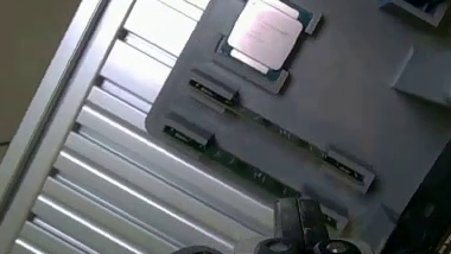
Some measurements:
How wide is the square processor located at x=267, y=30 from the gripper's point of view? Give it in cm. To fit around the square processor located at x=267, y=30, the fingers should spread 4.3 centimeters.
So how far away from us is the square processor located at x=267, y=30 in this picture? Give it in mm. The range from the camera to the square processor located at x=267, y=30 is 322 millimeters.
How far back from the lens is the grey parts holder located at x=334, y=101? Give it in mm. Relative to the camera, the grey parts holder located at x=334, y=101 sits at a depth of 336 millimeters.
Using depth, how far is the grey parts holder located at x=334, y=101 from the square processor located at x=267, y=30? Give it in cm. A straight line from the grey parts holder located at x=334, y=101 to the square processor located at x=267, y=30 would be 7.0 centimeters long.
